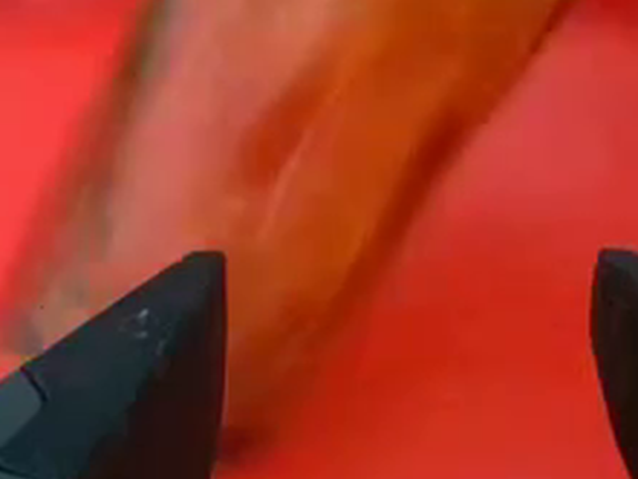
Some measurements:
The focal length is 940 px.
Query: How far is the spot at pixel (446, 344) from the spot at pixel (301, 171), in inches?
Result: 3.6
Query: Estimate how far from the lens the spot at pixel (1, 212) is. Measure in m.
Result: 0.287
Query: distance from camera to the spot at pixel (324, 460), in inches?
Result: 9.0
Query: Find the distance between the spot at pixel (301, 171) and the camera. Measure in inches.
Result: 6.5
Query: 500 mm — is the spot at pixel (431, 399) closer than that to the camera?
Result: yes
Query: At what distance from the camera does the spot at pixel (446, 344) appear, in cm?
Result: 24.0
